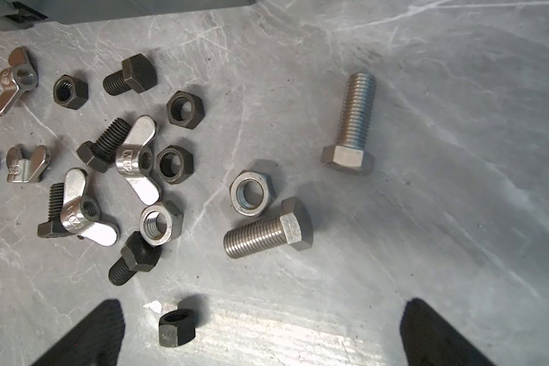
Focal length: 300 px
- Moving a pointer rightward across the image, is the long silver screw seen at <344, 155> reached after the black hex nut seen at <70, 88>?
= yes
- If this photo were flipped top-to-bottom, would the long silver screw seen at <344, 155> appear to the left or right of the black hex nut seen at <70, 88>?
= right
